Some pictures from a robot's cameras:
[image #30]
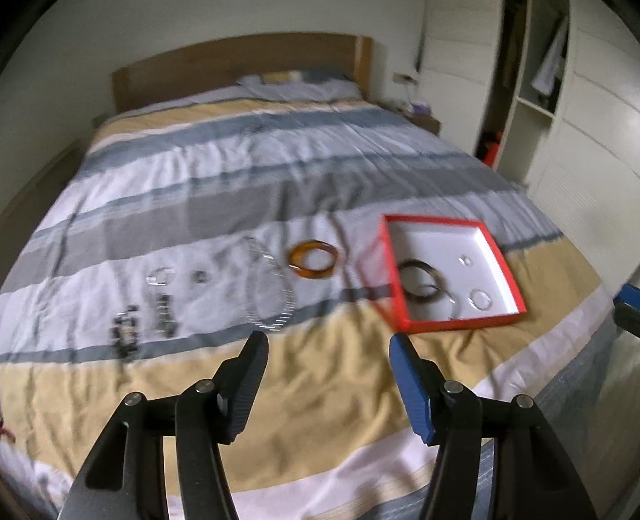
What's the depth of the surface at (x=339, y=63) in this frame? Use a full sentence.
The distance between the lens and the surface at (x=339, y=63) is 143.8 cm.

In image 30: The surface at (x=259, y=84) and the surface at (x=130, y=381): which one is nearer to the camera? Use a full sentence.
Of the surface at (x=259, y=84) and the surface at (x=130, y=381), nearest the camera position is the surface at (x=130, y=381).

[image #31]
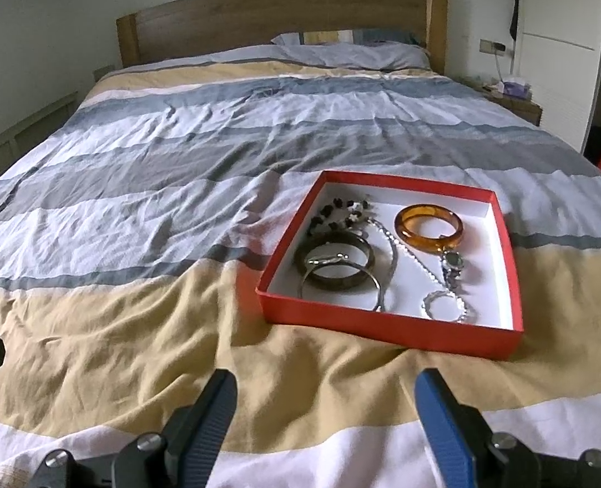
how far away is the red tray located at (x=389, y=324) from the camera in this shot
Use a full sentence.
The camera sees the red tray located at (x=389, y=324) at a depth of 23.0 cm.

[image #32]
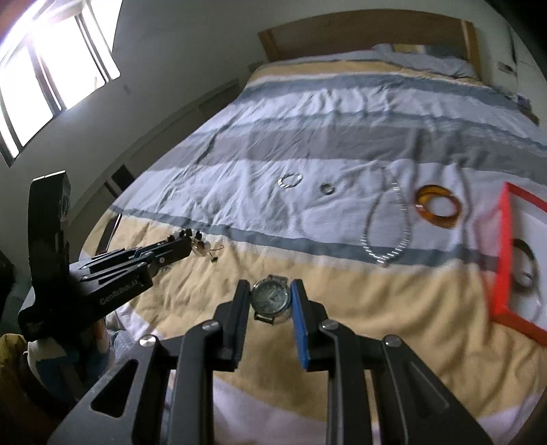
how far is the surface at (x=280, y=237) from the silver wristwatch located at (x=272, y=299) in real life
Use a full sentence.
The Euclidean distance from the silver wristwatch located at (x=272, y=299) to the surface at (x=280, y=237) measures 17.8 cm.

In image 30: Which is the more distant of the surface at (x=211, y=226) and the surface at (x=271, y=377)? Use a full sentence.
Between the surface at (x=271, y=377) and the surface at (x=211, y=226), the one that lies farther from the camera is the surface at (x=211, y=226).

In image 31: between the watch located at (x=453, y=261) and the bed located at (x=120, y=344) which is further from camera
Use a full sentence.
Of the watch located at (x=453, y=261) and the bed located at (x=120, y=344), the one with the larger depth is the watch.

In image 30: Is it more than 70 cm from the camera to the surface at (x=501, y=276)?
nope

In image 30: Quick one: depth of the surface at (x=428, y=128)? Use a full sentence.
The depth of the surface at (x=428, y=128) is 164.0 cm.

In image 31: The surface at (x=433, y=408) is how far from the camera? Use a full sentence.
The estimated depth of the surface at (x=433, y=408) from the camera is 8.7 cm.

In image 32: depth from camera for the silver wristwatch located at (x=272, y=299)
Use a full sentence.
The silver wristwatch located at (x=272, y=299) appears at a camera distance of 10.8 cm.

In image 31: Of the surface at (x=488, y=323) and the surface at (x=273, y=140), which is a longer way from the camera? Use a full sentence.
Of the surface at (x=488, y=323) and the surface at (x=273, y=140), the one sitting further away is the surface at (x=273, y=140).

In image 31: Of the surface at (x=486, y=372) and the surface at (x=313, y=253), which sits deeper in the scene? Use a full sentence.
Looking at the surface at (x=486, y=372) and the surface at (x=313, y=253), the one further back is the surface at (x=313, y=253).

